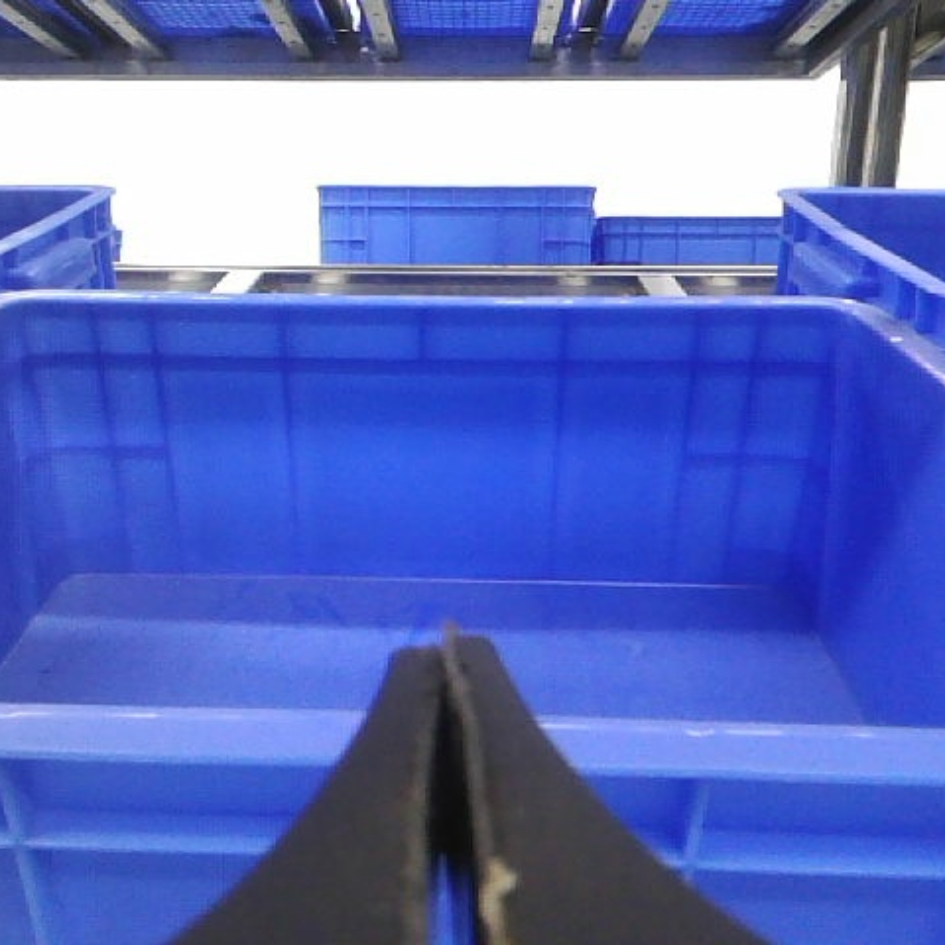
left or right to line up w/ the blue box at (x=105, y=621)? left
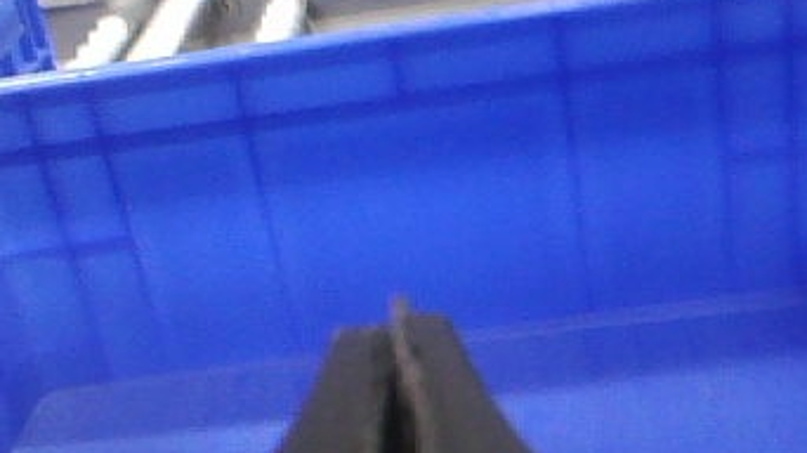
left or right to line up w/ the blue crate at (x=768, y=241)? right
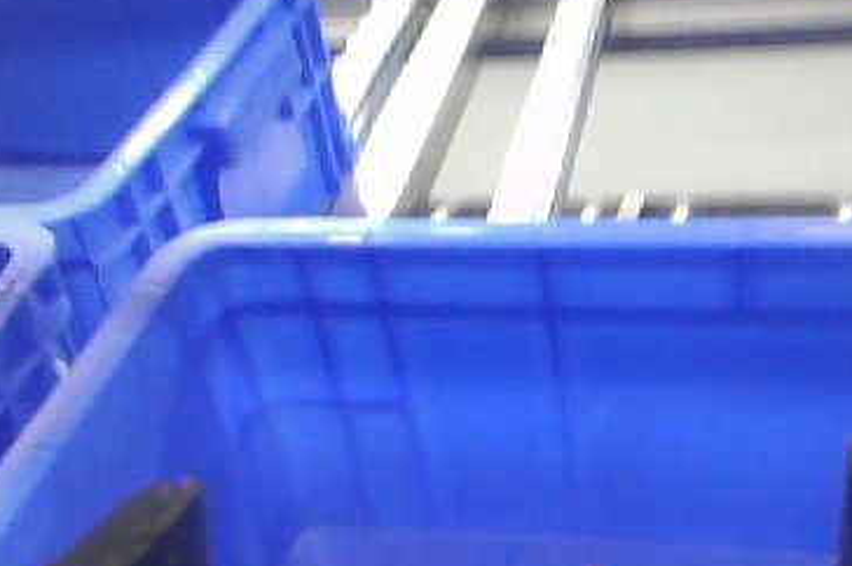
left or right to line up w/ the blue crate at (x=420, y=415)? left
